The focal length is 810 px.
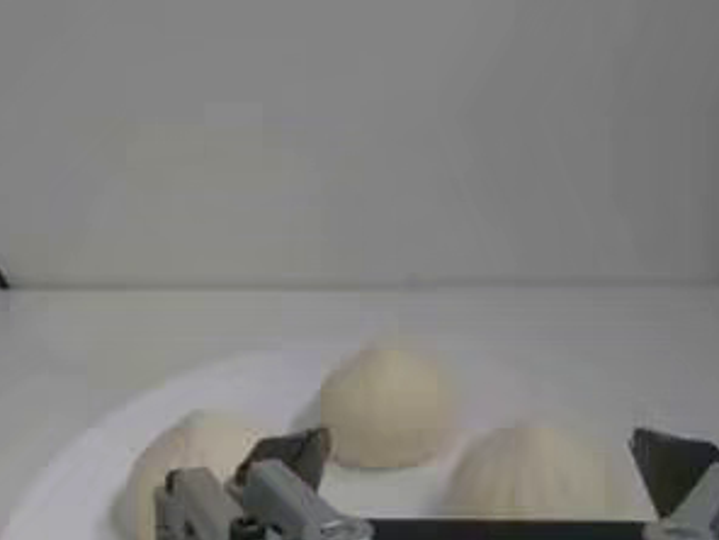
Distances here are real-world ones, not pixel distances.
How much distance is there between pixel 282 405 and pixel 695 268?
13.87 inches

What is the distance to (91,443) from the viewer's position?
0.414m

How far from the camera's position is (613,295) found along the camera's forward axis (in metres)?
0.615

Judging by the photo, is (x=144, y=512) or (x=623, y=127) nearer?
(x=144, y=512)

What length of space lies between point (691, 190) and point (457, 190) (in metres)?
0.180

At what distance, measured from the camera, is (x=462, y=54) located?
0.589m

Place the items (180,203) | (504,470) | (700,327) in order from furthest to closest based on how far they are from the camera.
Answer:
(180,203), (700,327), (504,470)

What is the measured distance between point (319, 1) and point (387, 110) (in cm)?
9.3

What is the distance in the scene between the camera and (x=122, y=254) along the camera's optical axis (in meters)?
0.688

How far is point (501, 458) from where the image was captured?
35.5cm

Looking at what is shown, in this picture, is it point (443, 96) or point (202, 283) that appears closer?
point (443, 96)

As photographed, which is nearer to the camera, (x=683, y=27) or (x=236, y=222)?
(x=683, y=27)

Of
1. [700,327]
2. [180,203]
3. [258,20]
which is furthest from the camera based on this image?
[180,203]

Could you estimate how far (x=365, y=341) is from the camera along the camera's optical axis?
0.566 m

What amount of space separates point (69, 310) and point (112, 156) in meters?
0.125

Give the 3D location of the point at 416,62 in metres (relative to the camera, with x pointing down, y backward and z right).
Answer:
(-0.155, -0.597, 0.044)

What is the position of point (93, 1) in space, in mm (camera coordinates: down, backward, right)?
(-203, -629, -198)

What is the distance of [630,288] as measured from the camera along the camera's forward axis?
623 mm

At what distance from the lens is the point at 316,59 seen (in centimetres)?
60.9

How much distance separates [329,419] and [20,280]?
391 millimetres

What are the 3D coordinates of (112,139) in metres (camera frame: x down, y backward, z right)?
(-0.102, -0.656, -0.191)

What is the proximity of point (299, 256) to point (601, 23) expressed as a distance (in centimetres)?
29.5

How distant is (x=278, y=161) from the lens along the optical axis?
0.640 meters
